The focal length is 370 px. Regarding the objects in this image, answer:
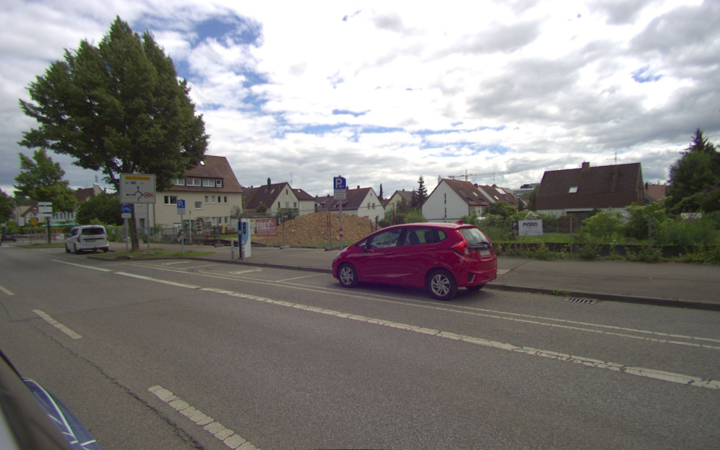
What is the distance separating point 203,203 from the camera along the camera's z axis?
5612cm

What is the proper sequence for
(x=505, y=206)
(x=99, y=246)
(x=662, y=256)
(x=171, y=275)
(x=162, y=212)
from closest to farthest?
(x=662, y=256) → (x=171, y=275) → (x=99, y=246) → (x=162, y=212) → (x=505, y=206)

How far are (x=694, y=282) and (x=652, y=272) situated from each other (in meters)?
1.20

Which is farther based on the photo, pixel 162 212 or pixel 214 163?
pixel 214 163

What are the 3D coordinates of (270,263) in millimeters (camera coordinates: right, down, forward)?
(-3167, 1443, 14080)

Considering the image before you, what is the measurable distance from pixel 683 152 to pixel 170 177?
320 ft

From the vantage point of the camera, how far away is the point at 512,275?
363 inches

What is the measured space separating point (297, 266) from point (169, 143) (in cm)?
1221

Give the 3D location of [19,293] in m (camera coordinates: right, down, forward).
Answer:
(-8.07, 1.62, 9.02)

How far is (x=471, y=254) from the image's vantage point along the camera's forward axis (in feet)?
23.6

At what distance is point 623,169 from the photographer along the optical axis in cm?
4724

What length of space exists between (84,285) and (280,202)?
5905cm

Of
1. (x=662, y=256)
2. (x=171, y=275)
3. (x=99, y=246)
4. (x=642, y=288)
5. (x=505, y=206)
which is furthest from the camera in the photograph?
(x=505, y=206)

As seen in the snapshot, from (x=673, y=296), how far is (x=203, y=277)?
36.7 ft

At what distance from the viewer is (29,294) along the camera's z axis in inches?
350

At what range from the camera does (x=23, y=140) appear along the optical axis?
758 inches

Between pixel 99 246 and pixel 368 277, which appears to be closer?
pixel 368 277

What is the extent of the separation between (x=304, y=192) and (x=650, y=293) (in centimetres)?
6972

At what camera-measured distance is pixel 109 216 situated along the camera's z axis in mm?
55756

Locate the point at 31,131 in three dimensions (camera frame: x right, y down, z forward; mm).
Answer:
(-16491, -4574, 19092)

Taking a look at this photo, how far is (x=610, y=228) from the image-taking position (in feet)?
61.3

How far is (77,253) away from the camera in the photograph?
79.1ft
